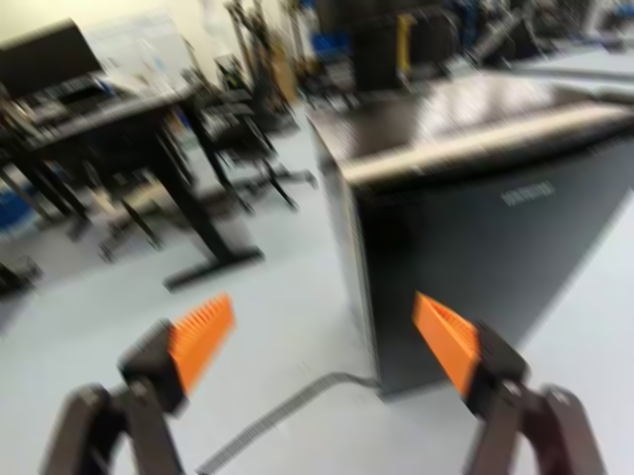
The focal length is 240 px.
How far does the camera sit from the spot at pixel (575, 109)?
Somewhere near 33.9 centimetres.
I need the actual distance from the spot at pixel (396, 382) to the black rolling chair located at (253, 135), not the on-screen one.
Somewhere around 153.6 centimetres.
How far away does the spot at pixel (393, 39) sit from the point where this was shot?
Maybe 305.1 centimetres.
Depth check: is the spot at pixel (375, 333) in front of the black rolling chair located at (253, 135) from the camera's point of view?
yes
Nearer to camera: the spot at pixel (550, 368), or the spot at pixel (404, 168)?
The spot at pixel (404, 168).
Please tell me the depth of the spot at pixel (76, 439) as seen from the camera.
Estimated at 7.9 centimetres.
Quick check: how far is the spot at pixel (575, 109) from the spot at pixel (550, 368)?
Close to 83.0 centimetres.
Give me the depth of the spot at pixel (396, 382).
About 70.5 centimetres.
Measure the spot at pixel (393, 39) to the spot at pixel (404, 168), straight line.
~389.0 centimetres
